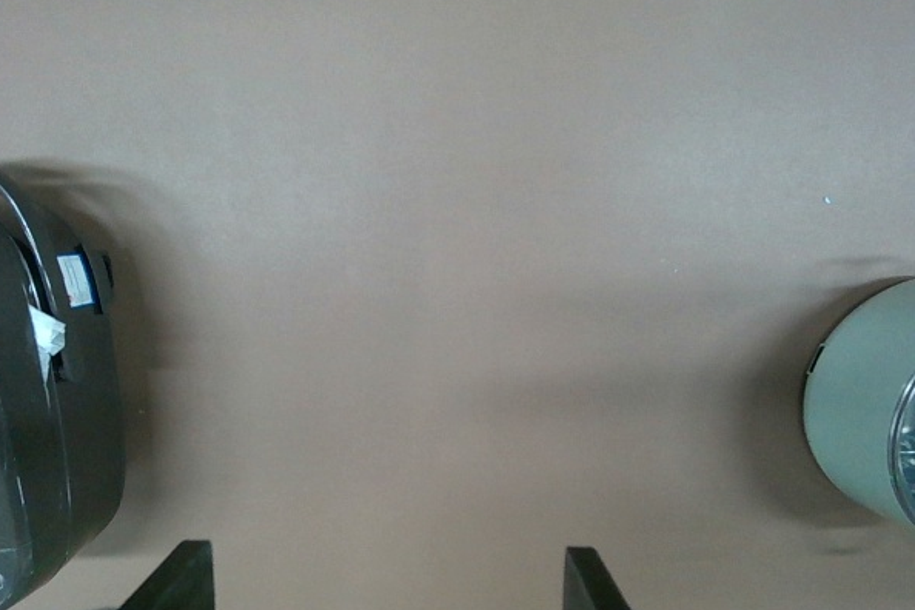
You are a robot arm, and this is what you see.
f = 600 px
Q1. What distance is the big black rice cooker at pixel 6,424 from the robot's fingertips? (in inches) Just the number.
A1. 16.2

